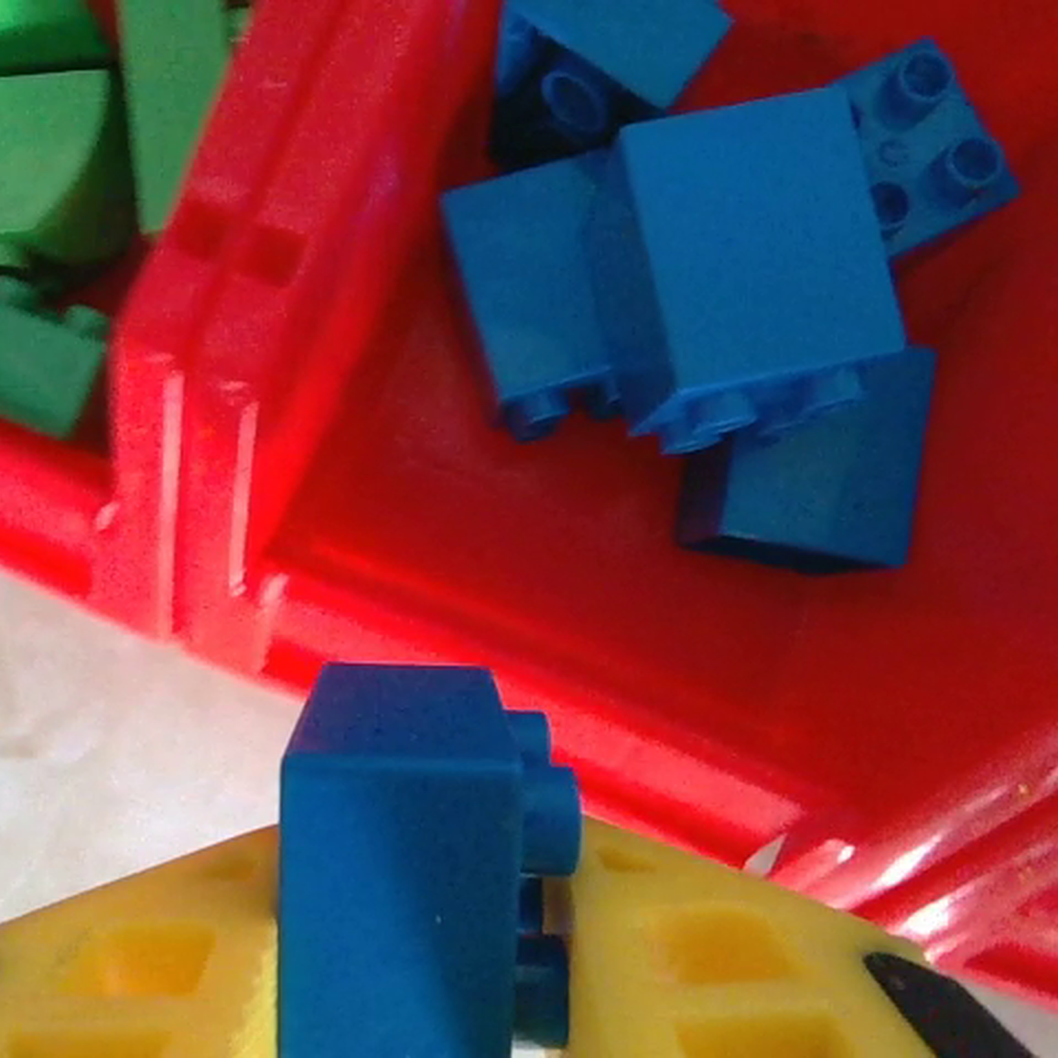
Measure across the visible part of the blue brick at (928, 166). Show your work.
True span ≈ 3.1 cm
Opposite edges: (879, 63), (957, 225)
Apparent span = √((957 - 879)² + (225 - 63)²) = 180 px
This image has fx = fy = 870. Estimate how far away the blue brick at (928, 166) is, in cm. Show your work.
Distance from the camera = focal length × true span / apparent span = 870 × 3.1 / 180 = 15.0 cm
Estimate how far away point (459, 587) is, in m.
0.177
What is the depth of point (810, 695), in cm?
16.0
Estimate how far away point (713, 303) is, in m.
0.117
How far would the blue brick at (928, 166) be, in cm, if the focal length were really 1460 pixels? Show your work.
Distance from the camera = focal length × true span / apparent span = 1460 × 3.1 / 180 = 25.1 cm
